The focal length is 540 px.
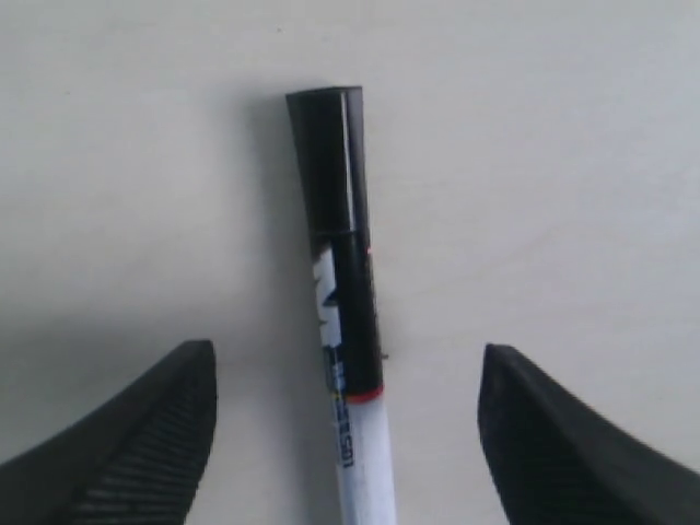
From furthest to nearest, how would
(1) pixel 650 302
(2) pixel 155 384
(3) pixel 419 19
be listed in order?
(1) pixel 650 302
(3) pixel 419 19
(2) pixel 155 384

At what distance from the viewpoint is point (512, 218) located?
0.434 ft

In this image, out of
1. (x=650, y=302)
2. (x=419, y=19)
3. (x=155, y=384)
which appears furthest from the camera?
(x=650, y=302)

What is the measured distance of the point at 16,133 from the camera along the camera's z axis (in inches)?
4.94

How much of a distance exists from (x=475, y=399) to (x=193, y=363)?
0.267 feet

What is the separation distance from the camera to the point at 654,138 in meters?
0.13

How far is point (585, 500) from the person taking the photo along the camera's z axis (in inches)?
2.86

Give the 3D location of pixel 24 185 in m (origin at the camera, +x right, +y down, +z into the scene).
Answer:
(-0.077, -0.013, 0.129)

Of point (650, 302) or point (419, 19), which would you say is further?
point (650, 302)

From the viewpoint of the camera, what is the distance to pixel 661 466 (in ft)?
0.24

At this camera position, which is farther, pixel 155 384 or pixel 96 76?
pixel 96 76

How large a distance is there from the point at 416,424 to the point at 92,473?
3.91 inches

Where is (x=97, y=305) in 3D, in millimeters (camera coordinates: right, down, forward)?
(-64, 17, 139)

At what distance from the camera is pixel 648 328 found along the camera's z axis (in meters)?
0.14

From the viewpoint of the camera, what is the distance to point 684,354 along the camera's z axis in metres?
0.14

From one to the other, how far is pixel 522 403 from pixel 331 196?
0.182 ft

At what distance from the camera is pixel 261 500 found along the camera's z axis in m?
0.16

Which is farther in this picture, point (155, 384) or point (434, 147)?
point (434, 147)

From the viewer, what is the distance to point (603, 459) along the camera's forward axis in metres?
0.07

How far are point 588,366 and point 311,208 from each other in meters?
0.09

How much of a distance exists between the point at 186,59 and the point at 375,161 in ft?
0.16

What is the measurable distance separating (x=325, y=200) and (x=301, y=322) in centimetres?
3.9

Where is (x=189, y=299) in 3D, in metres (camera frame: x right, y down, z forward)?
(-0.041, 0.016, 0.138)
